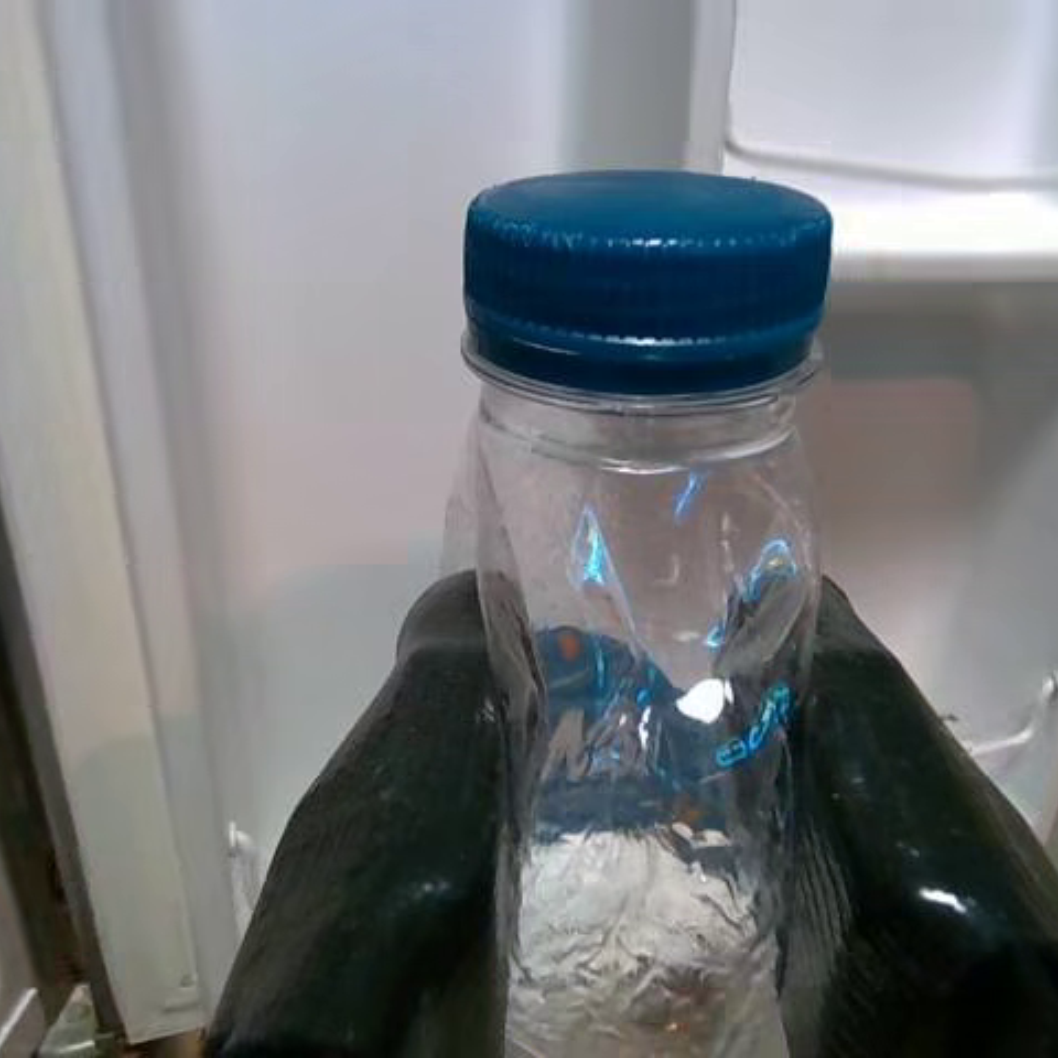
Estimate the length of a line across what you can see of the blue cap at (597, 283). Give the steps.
Physical size ≈ 2.8 cm
Edge pixels: (463, 283), (827, 283)
Apparent size = 827 - 463 = 364 px
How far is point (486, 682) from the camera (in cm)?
7.5
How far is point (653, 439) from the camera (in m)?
0.067
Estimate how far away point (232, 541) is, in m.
0.267
